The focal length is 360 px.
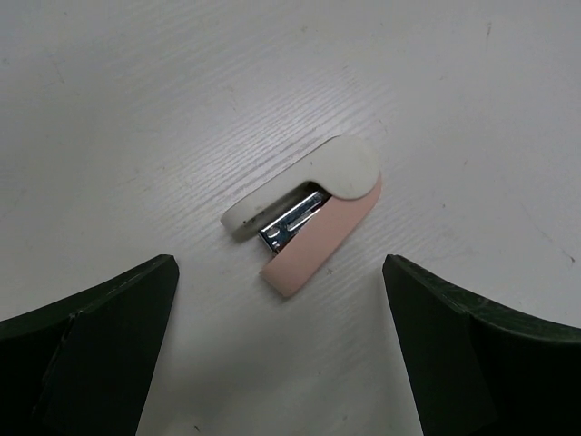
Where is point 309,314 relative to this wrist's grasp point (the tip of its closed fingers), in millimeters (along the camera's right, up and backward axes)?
(13, -24, -8)

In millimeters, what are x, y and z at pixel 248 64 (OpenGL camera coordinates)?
(-21, 74, -165)

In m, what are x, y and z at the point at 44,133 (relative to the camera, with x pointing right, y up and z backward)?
(-0.108, 0.039, -0.152)

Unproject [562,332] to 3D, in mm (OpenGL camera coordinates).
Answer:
(52, -21, -67)

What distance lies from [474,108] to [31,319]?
0.640 ft

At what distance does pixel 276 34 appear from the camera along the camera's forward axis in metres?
0.168

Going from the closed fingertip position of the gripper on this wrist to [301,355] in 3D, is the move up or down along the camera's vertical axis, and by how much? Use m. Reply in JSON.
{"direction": "down", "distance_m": 0.042}

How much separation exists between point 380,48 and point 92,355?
0.569 feet

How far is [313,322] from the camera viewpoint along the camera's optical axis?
157 millimetres

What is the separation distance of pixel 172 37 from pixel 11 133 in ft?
0.268

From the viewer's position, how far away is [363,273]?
0.162m

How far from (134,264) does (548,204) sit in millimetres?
198

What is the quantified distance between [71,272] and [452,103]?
0.192m

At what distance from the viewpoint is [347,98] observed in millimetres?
169

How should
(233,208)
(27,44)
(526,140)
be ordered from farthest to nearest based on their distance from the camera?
(526,140), (27,44), (233,208)

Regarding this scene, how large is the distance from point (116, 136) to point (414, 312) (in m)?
0.140

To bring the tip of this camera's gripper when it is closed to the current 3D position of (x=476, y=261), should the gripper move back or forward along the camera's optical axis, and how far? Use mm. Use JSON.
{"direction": "forward", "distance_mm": 19}

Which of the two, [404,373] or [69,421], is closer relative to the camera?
[69,421]

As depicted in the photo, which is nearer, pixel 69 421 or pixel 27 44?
pixel 69 421

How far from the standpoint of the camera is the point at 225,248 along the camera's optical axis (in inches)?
6.13

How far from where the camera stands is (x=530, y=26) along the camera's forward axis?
0.184m

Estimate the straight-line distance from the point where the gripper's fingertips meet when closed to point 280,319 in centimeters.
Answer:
2.7

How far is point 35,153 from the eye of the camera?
0.151 meters

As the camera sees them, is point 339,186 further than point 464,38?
No

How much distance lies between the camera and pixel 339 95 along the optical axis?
16.8cm

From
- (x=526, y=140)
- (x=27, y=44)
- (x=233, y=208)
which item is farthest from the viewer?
(x=526, y=140)

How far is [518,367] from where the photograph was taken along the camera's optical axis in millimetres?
61
